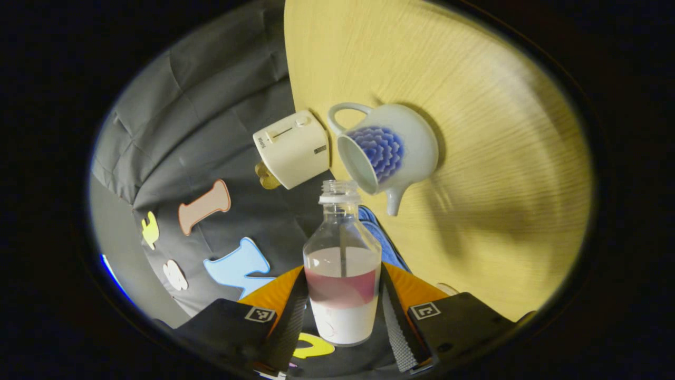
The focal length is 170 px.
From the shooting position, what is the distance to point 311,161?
0.434 metres

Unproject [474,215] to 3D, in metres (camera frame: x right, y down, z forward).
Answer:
(0.144, 0.028, 0.136)

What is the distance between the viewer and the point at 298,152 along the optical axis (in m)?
0.372

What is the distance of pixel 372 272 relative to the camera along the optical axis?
10.8 cm

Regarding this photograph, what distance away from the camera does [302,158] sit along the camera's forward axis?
39.7 cm

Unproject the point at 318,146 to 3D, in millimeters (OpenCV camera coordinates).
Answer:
(-51, -123, 392)

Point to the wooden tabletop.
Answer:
(501, 158)

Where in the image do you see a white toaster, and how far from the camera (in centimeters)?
(292,148), 36.2 centimeters

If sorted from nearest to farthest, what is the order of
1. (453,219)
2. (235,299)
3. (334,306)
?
(334,306) → (453,219) → (235,299)

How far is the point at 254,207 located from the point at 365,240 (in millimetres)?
531

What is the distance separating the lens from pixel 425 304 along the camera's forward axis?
0.216 feet

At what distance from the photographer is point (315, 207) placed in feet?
1.837

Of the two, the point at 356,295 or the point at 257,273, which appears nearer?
the point at 356,295

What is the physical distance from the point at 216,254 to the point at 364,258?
668 millimetres

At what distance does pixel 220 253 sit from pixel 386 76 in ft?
2.450

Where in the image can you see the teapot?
(387,151)

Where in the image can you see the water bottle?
(343, 269)

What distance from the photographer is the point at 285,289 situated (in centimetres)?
9.7

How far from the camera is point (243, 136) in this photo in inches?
23.33

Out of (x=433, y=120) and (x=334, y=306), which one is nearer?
(x=334, y=306)

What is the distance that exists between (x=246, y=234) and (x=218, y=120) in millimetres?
585
